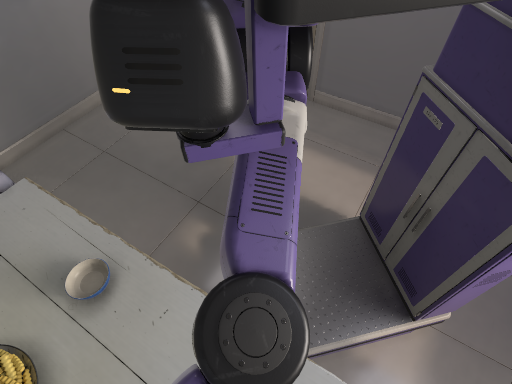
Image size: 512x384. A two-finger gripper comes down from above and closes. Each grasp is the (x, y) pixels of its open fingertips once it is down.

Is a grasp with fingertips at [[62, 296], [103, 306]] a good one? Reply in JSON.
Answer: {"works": false, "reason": "slips"}

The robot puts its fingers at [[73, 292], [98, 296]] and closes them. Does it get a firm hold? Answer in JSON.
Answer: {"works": false, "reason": "too_narrow"}

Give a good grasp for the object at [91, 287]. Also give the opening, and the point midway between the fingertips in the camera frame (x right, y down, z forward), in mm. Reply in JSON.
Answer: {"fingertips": [[74, 305], [118, 276]], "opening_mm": 90, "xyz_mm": [-317, 197, 612]}

